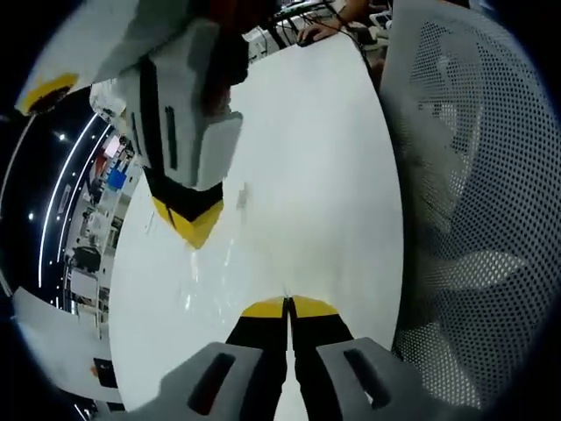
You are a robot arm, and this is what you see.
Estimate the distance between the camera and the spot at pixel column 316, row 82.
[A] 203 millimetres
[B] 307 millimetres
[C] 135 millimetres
B
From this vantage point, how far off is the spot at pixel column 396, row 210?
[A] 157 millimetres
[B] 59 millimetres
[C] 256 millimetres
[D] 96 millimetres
A
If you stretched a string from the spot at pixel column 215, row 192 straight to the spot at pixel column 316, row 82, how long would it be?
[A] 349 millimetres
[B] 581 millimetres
A
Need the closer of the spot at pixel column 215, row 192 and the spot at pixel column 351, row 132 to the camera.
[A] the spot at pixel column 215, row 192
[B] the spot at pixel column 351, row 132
A
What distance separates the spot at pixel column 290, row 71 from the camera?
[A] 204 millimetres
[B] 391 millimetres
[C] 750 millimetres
B
